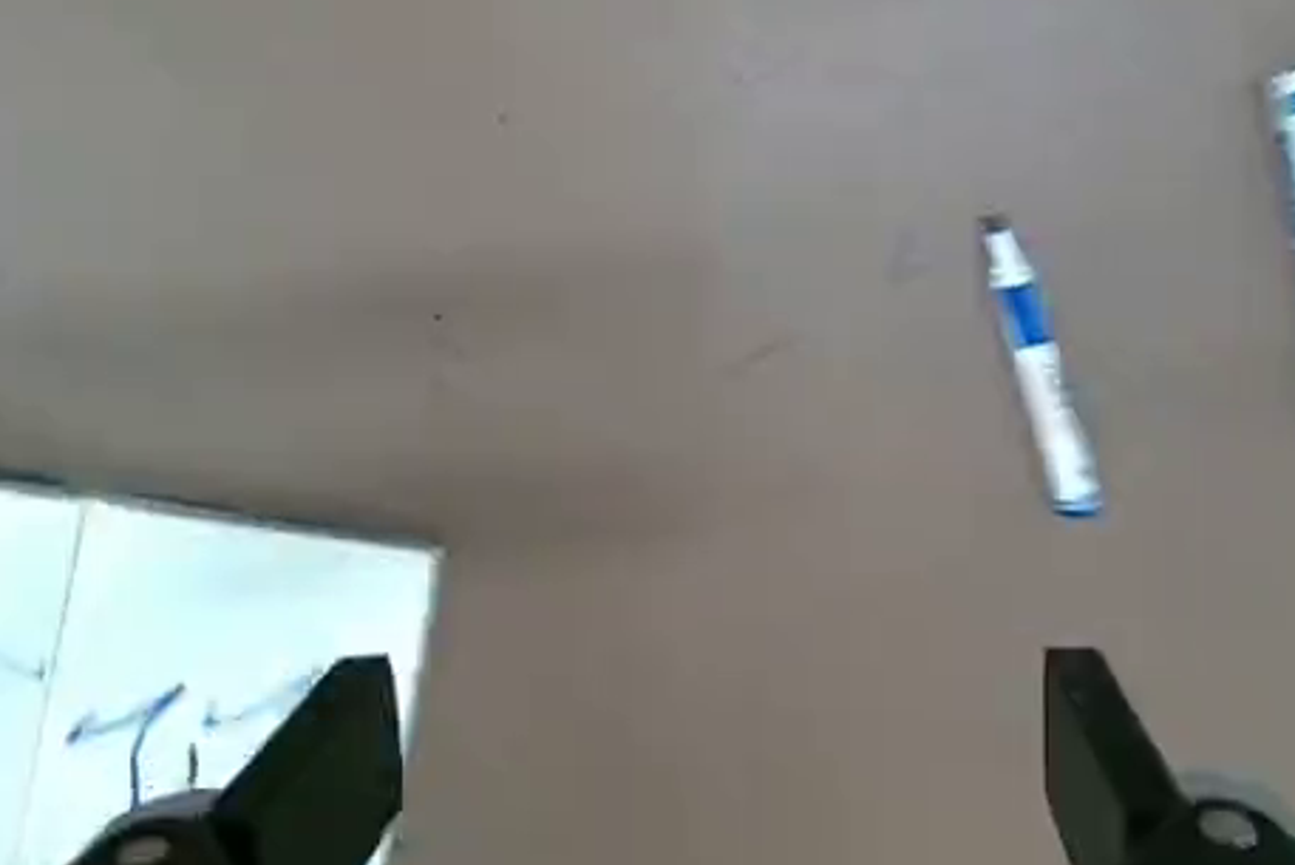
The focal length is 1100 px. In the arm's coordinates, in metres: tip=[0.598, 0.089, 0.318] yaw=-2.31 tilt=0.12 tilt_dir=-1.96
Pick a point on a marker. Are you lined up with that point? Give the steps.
Marker: pixel (1075, 486)
Going straight down, the gripper lands at: (694, 346)
Gap right in the picture ≈ 0.166 m
Gap up in the picture ≈ -0.065 m
Picture right, in the arm's axes = (cos(yaw), sin(yaw)) = (cos(-2.31), sin(-2.31)) = (-0.674, -0.739)
Picture up, in the arm's axes = (-sin(yaw), cos(yaw)) = (0.739, -0.674)
Move = gap right · picture right + gap up · picture up = 0.166 · (-0.674, -0.739) + (-0.065) · (0.739, -0.674) = (-0.160, -0.079) m
Goal = tip + move = (0.598, 0.089) + (-0.160, -0.079) = (0.438, 0.010) m
Distance to move = √((-0.160)² + (-0.079)²) = 0.178 m
Lined up (within 0.02 m)? 0.178 ≥ 0.02, so no
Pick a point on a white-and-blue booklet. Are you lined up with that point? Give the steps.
White-and-blue booklet: pixel (92, 656)
Going straight down, the gripper lands at: (694, 346)
Gap right in the picture ≈ -0.246 m
Gap up in the picture ≈ -0.120 m
Picture right, in the arm's axes = (cos(yaw), sin(yaw)) = (cos(-2.31), sin(-2.31)) = (-0.674, -0.739)
Picture up, in the arm's axes = (-sin(yaw), cos(yaw)) = (0.739, -0.674)
Move = gap right · picture right + gap up · picture up = -0.246 · (-0.674, -0.739) + (-0.120) · (0.739, -0.674) = (0.077, 0.263) m
Goal = tip + move = (0.598, 0.089) + (0.077, 0.263) = (0.675, 0.352) m
Distance to move = √(0.077² + 0.263²) = 0.274 m
Lined up (within 0.02 m)? 0.274 ≥ 0.02, so no
